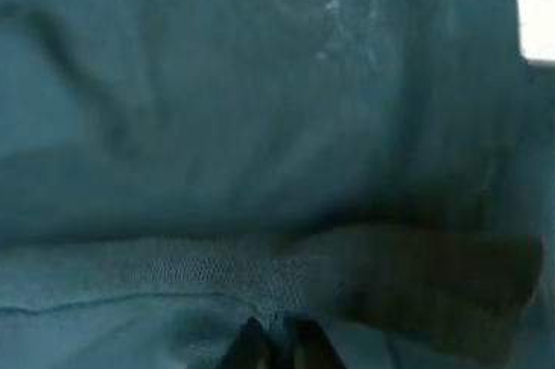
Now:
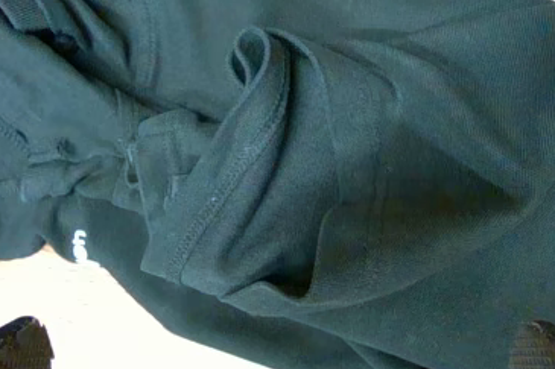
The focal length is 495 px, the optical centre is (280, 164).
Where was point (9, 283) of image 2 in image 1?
out of view
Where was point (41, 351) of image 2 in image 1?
on the gripper
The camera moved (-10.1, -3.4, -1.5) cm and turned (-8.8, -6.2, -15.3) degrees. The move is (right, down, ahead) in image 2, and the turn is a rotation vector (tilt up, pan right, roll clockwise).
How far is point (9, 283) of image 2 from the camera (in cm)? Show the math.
Same point in image 1: out of view, so can't triangulate
Depth ~ 31.3 cm
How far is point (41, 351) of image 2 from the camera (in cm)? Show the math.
Same point in image 1: it moves with the camera, so can't triangulate
Depth ~ 9.3 cm
